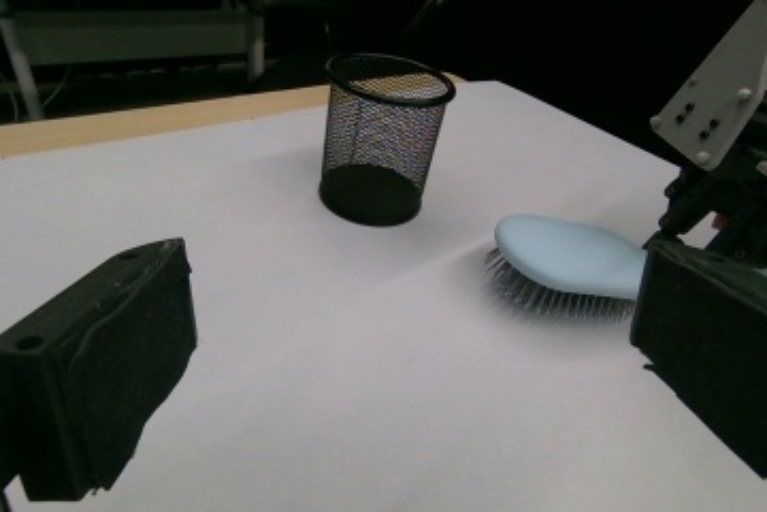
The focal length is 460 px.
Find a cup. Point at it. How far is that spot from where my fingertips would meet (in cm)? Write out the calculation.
Where the fingertips would meet: at (424, 264), depth ≈ 11.2 cm
Cup: at (384, 176), depth ≈ 32.1 cm
Forward = object depth - fingertip depth = 32.1 - 11.2 = 20.9 cm
Right of the fingertips ≈ -0.9 cm
Down from the fingertips ≈ -5.7 cm
Distance = √(forward² + right² + down²) = √(20.9² + (-0.9)² + (-5.7)²) = 21.7 cm
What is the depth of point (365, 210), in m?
0.338
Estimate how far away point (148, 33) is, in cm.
149.4
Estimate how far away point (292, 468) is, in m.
0.198
